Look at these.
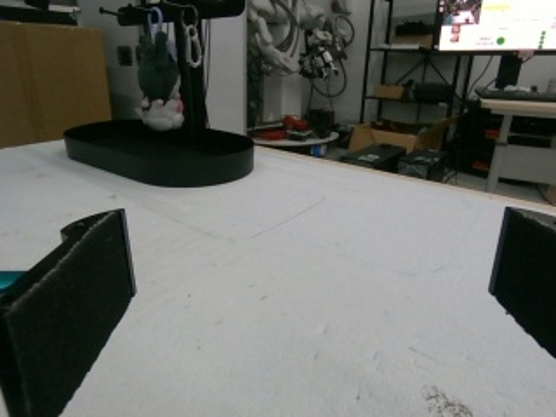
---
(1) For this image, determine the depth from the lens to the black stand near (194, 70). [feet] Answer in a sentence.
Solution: Its depth is about 1.7 ft.
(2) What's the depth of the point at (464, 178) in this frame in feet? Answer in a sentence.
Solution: It's roughly 8.4 ft from the lens.
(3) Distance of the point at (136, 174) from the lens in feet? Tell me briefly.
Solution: Estimated at 1.4 ft.
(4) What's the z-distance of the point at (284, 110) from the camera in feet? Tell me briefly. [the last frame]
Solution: Somewhere near 9.8 ft.
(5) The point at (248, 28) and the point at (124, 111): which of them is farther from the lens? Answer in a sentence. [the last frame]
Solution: The farther one is the point at (248, 28).
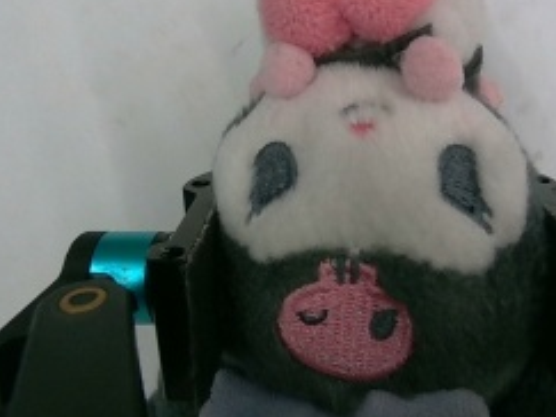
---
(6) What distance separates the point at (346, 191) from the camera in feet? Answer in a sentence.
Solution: It's 0.2 ft away.
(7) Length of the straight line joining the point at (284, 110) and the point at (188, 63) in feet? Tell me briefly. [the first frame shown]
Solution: Approximately 8.3 ft.
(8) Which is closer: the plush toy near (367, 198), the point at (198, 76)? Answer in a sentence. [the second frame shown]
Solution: That's the plush toy near (367, 198).
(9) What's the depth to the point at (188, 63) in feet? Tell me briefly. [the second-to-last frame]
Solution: Somewhere near 1.7 ft.
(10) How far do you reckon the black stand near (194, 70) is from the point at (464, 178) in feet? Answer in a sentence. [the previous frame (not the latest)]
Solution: My estimate is 8.1 ft.
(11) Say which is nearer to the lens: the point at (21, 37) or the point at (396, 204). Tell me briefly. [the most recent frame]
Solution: Should be the point at (396, 204).
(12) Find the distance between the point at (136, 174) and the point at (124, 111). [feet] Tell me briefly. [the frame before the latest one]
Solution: approx 6.2 ft
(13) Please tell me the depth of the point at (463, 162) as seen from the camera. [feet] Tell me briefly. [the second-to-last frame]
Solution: 8.7 ft or so.
